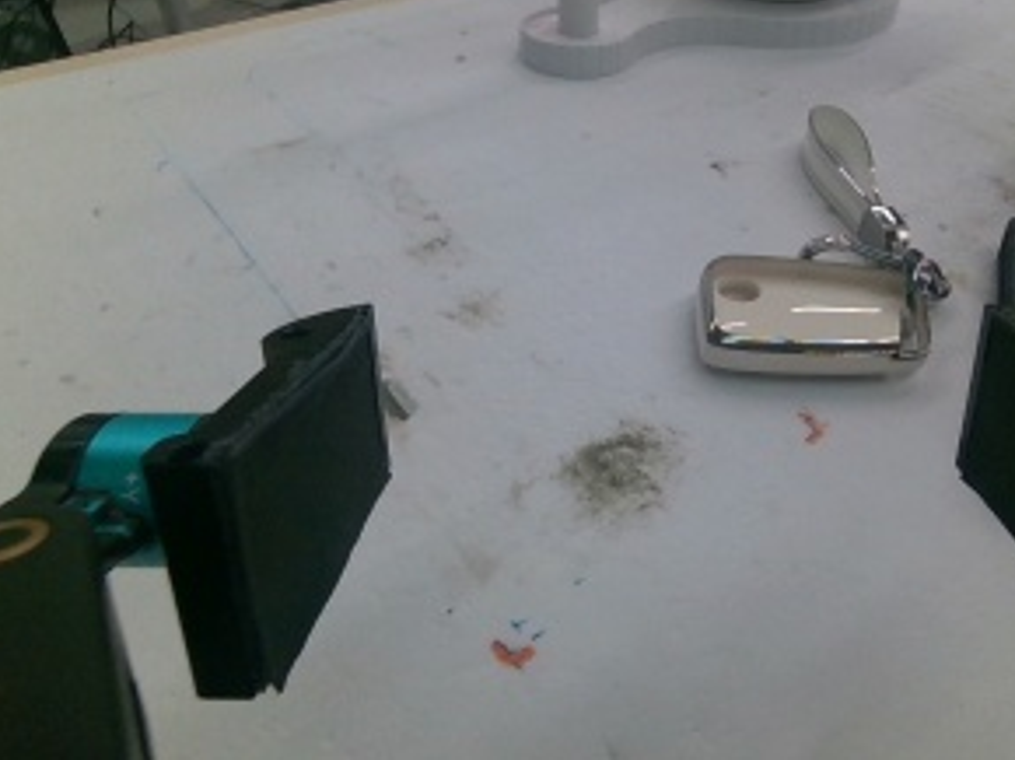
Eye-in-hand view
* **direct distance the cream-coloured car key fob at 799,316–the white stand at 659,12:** 247 millimeters.
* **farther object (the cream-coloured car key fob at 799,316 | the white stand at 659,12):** The white stand.
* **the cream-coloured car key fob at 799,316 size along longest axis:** 68 millimeters.
